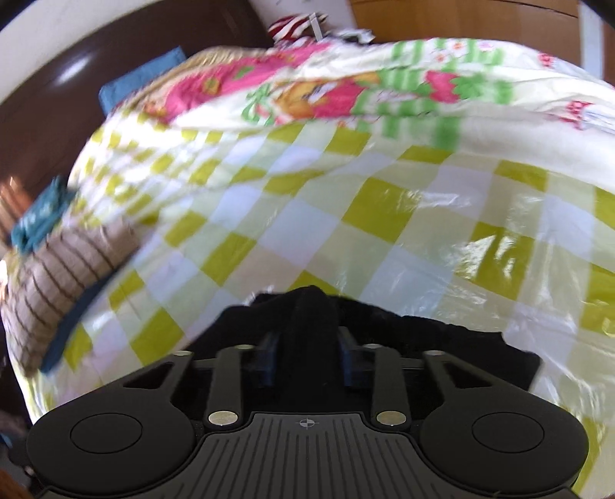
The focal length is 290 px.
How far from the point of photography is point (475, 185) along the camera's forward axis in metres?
0.230

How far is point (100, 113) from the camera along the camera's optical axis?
0.735 metres

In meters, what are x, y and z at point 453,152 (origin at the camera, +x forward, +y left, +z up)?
(0.267, -0.158, 0.124)

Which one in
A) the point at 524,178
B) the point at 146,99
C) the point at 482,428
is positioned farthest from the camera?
the point at 146,99

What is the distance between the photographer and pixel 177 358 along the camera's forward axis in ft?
0.264

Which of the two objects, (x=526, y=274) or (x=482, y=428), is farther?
(x=526, y=274)

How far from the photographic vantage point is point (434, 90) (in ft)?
1.390

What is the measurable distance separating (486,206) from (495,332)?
4.66 inches

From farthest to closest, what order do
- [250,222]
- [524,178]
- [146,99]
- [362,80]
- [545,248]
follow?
[146,99]
[362,80]
[250,222]
[524,178]
[545,248]

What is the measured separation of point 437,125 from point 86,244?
0.493m

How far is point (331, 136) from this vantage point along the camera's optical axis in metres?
0.363

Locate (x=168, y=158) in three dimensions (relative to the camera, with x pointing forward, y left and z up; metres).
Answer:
(0.567, 0.320, 0.246)

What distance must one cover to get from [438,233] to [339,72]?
0.586 metres

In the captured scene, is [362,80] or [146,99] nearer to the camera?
[362,80]

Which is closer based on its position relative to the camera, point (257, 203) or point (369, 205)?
point (369, 205)

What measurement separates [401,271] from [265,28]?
1.503m

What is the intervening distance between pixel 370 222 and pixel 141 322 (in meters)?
0.255

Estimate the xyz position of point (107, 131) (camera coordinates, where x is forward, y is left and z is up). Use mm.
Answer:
(677, 647, 435)

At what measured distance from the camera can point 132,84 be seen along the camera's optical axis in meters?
0.738

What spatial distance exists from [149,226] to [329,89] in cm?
38.4

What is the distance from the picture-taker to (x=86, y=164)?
704 millimetres

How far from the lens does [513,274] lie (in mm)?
178

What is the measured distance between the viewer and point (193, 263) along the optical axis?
29.7 centimetres
